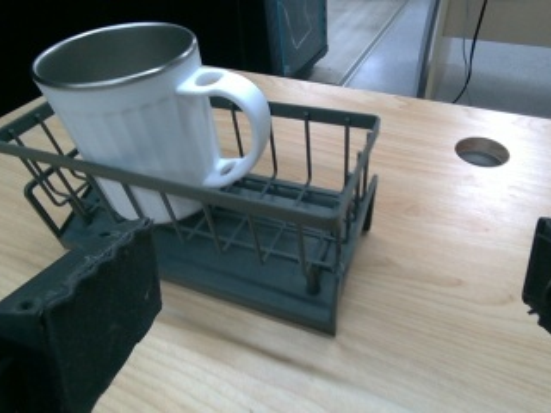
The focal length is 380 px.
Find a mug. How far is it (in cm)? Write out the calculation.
Location: (126, 83)
Opposite edges: (31, 67), (270, 127)
Apparent size = √((270 - 31)² + (127 - 67)²) = 246 px
Actual size ≈ 12.4 cm
Depth = focal length × actual size / apparent size = 380 × 12.4 / 246 = 19.2 cm
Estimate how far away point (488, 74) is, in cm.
193.6
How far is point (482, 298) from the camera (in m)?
0.25
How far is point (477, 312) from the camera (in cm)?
24.1
